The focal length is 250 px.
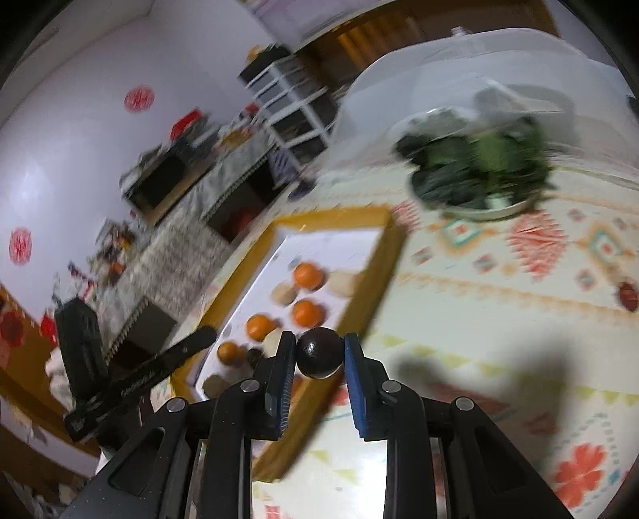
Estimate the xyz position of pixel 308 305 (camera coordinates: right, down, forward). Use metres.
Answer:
(-0.008, 0.030, 0.254)

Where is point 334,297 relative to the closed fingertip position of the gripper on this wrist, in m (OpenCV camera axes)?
(0.020, -0.012, 0.148)

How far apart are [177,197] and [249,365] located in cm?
125.7

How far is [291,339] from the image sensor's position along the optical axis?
114 millimetres

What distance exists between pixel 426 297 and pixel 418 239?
8.1cm

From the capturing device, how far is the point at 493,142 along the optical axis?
0.185 m

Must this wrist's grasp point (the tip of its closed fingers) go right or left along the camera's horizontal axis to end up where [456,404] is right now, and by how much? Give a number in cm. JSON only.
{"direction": "right", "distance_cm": 4.7}

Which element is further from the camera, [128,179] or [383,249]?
[128,179]

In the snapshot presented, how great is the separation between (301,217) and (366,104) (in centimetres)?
26.8

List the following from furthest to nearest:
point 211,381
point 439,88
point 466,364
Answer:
1. point 439,88
2. point 211,381
3. point 466,364

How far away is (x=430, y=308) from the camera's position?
0.205 m

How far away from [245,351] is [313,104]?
4.550ft

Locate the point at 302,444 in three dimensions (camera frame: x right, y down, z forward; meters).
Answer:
(-0.012, 0.152, 0.184)

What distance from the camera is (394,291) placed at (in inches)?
9.44

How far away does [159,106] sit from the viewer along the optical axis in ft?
4.176

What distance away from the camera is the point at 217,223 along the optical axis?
4.846 ft

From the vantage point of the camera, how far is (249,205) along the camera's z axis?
166.9cm

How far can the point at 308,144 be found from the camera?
139.8 cm

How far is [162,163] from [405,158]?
4.403 feet

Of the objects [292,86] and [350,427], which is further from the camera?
[292,86]

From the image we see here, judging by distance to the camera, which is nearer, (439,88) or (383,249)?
(383,249)

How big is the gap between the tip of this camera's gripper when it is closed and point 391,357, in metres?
0.100

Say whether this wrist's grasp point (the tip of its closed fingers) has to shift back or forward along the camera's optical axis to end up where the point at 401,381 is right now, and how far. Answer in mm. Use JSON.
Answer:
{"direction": "forward", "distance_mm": 50}

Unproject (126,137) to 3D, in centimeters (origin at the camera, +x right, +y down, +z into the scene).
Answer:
(-139.3, -102.4, 118.2)

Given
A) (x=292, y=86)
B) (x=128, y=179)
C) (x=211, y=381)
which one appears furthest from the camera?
(x=292, y=86)

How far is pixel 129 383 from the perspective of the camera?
12.4 centimetres

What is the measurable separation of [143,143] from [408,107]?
1.842m
